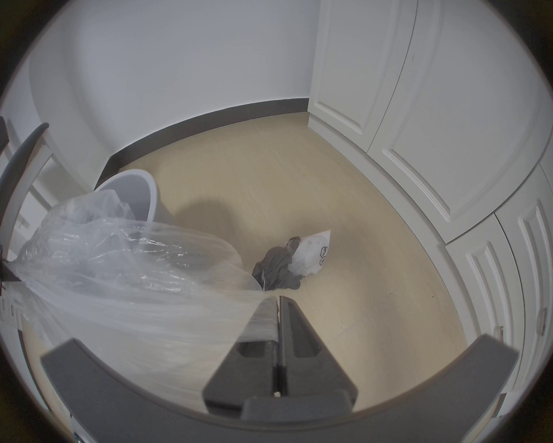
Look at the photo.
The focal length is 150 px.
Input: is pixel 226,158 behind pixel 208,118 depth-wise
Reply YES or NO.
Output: NO
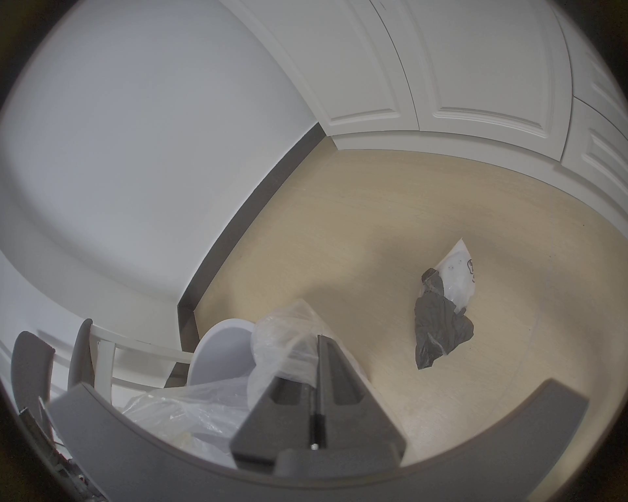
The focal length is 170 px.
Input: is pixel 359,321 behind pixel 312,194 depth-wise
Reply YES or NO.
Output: NO
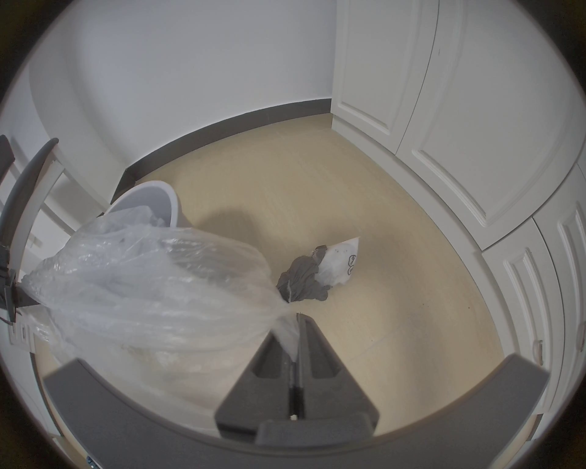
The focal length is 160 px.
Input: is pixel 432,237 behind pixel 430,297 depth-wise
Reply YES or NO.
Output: YES
